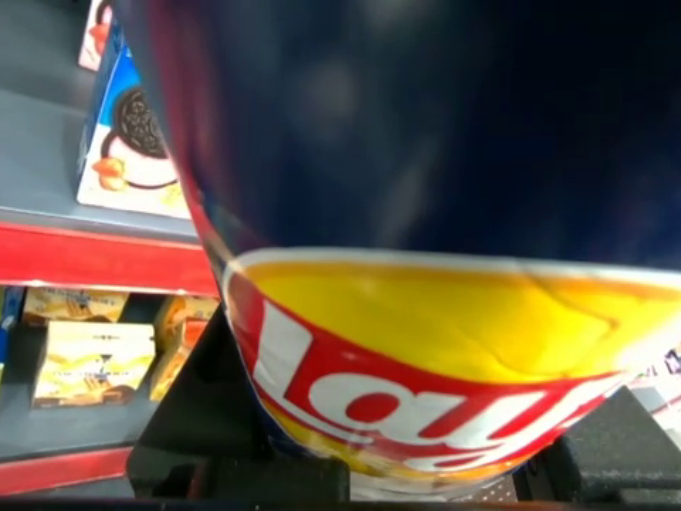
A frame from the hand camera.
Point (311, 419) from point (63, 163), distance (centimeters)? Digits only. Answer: 33.1
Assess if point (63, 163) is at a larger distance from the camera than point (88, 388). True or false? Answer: false
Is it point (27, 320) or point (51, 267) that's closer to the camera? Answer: point (51, 267)
